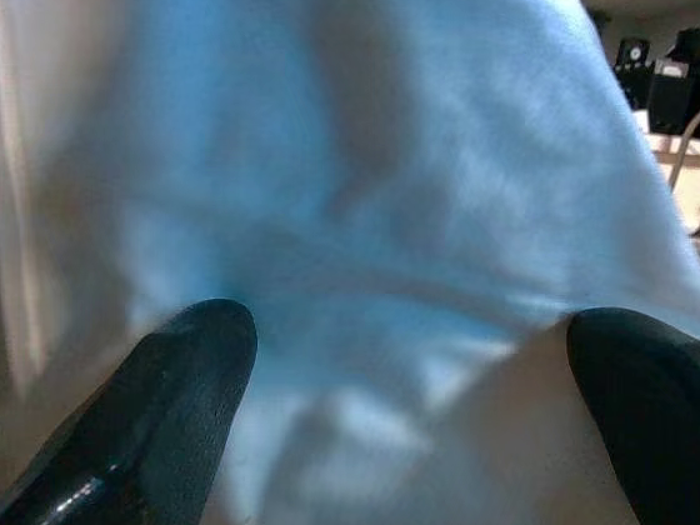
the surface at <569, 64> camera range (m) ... 0.09
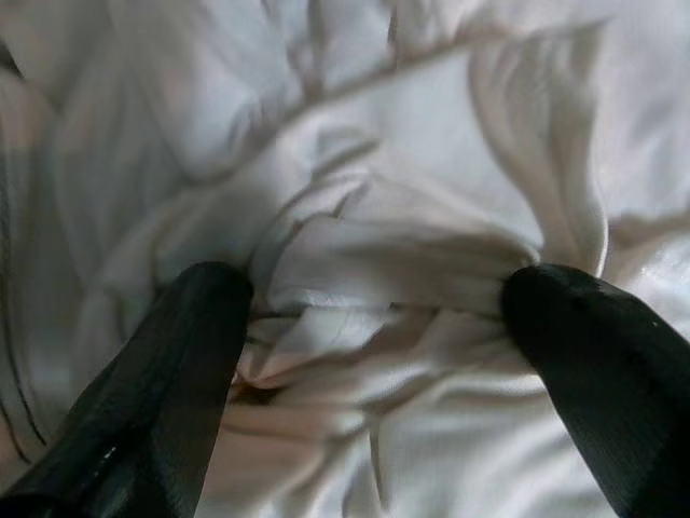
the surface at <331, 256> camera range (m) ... 0.10
